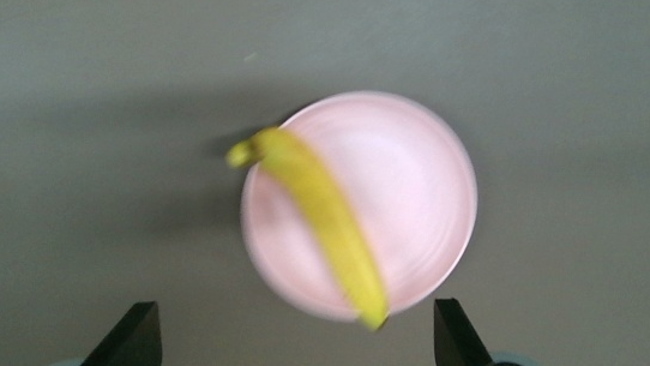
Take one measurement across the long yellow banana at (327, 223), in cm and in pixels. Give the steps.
True span ~ 18.1 cm
Edges: (253, 136), (385, 292)
Span in the image = sqrt((385 - 253)**2 + (292 - 136)**2) = 204 px
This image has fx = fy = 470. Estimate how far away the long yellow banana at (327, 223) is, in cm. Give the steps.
Depth = focal length * true span / span in the image = 470 * 18.1 / 204 = 41.7 cm
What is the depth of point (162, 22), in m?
0.390
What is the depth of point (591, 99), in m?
0.416
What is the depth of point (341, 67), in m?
0.402
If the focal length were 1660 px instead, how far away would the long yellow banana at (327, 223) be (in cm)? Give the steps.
Depth = focal length * true span / span in the image = 1660 * 18.1 / 204 = 147.3 cm
